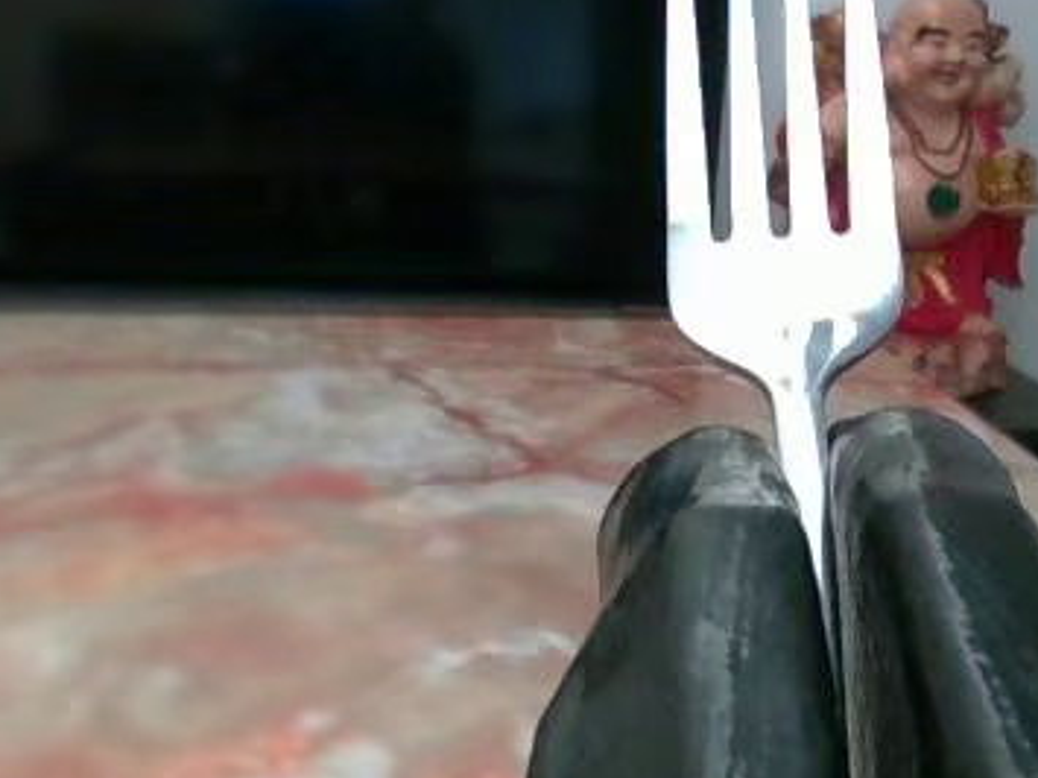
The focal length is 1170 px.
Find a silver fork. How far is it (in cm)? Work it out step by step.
Location: (790, 308)
Endpoints: (668, 266), (899, 266)
Size in pixels = 899 - 668 = 231 px
True size ≈ 2.3 cm
Distance = focal length * true size / size in pixels = 1170 * 2.3 / 231 = 11.6 cm
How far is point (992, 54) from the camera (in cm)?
136.0
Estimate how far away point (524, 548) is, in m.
0.546
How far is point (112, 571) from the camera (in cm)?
49.9
